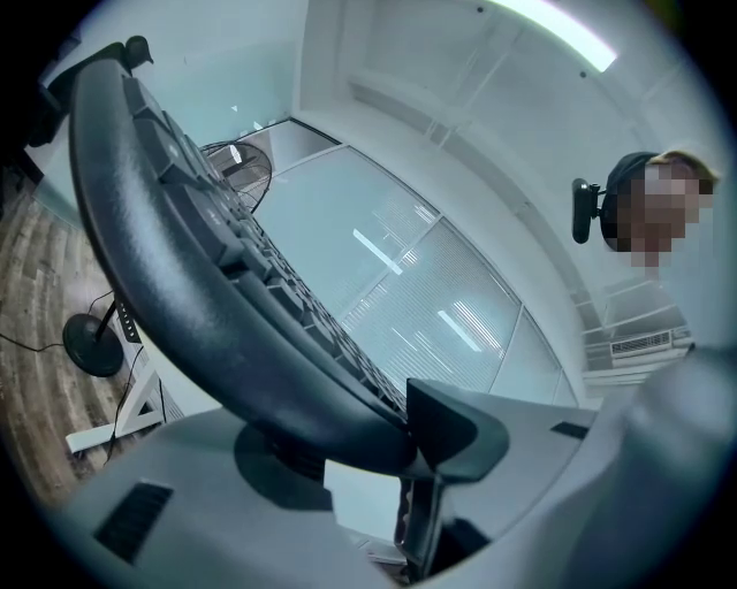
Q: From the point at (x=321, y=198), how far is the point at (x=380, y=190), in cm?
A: As the crow flies, the point at (x=321, y=198) to the point at (x=380, y=190) is 44.3 cm.
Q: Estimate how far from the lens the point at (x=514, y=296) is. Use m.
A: From the viewpoint of this photo, the point at (x=514, y=296) is 1.232 m away.
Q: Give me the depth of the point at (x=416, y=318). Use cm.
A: The point at (x=416, y=318) is at a depth of 96.0 cm.
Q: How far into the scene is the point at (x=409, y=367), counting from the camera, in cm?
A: From the viewpoint of this photo, the point at (x=409, y=367) is 87.3 cm away.
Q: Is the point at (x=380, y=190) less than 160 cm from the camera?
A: yes
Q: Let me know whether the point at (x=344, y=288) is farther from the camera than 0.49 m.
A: yes
